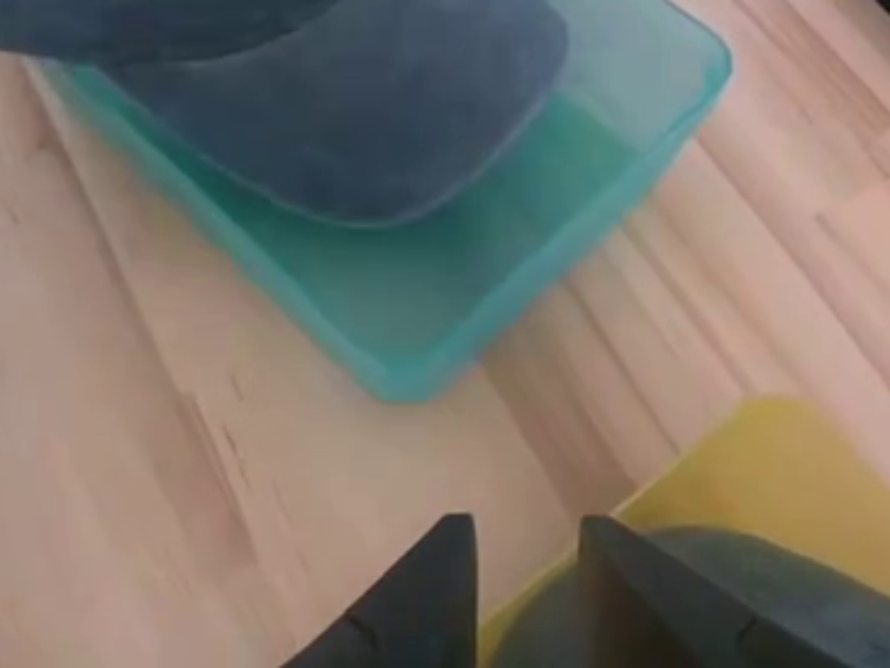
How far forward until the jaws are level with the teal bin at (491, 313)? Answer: Around 228 millimetres forward.
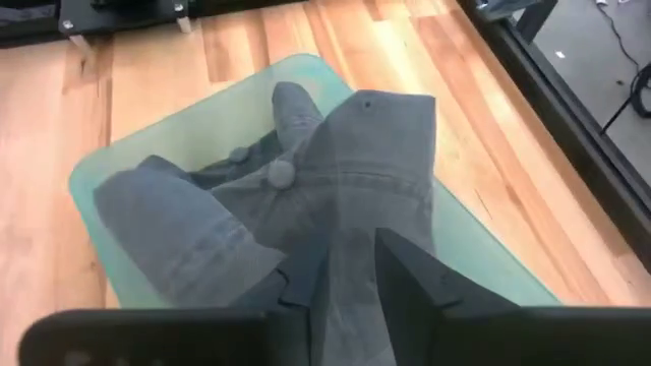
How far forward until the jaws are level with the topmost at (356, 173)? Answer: Around 60 millimetres forward.
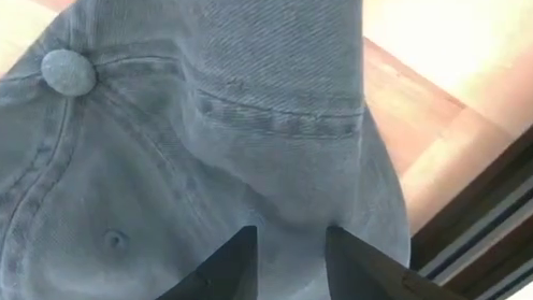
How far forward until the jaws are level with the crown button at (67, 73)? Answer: Around 23 millimetres forward.
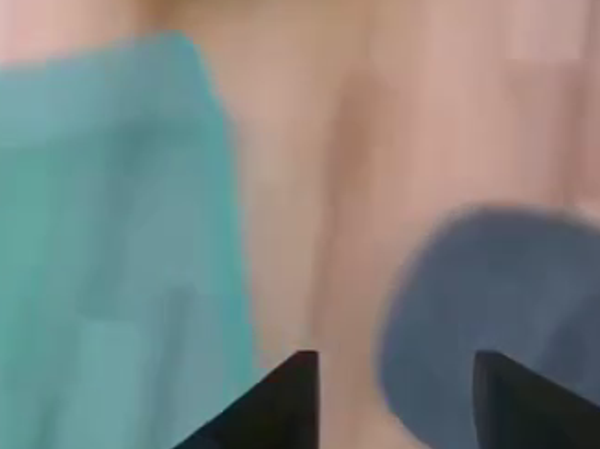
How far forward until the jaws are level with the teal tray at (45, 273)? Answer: Around 247 millimetres forward.
